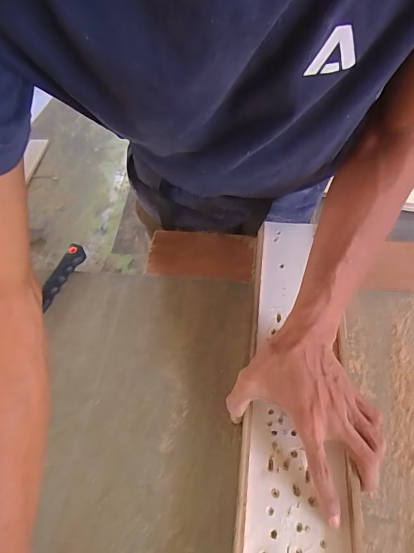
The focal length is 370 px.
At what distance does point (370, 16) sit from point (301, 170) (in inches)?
6.80

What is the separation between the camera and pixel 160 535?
363 mm

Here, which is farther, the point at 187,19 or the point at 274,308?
the point at 274,308

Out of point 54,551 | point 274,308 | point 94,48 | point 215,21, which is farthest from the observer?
point 274,308

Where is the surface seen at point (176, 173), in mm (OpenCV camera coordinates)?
(-36, -123, 446)

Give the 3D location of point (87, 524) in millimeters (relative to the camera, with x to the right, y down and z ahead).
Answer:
(-119, 247, 375)

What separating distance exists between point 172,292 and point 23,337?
243 mm

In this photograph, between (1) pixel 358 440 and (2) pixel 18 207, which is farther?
(1) pixel 358 440

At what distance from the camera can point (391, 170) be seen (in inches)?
14.34

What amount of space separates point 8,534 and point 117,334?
24.0 cm

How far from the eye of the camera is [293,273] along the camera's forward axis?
50.9cm

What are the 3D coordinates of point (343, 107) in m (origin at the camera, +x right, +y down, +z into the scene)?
(0.110, -0.136, 0.302)

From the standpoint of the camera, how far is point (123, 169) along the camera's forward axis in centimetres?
200.6

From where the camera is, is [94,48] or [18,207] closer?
[94,48]

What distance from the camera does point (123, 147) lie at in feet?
6.753

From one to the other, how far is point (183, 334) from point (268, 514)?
0.723ft

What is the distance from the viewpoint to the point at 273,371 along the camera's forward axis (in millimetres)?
371

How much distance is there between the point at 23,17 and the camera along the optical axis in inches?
8.48

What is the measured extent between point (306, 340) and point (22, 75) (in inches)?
12.64

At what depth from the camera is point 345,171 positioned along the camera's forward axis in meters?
0.397

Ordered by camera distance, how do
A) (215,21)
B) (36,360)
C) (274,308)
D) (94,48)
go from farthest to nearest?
(274,308) → (36,360) → (94,48) → (215,21)

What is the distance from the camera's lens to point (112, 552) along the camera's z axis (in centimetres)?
35.8

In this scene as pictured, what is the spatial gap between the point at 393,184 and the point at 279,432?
0.276 metres
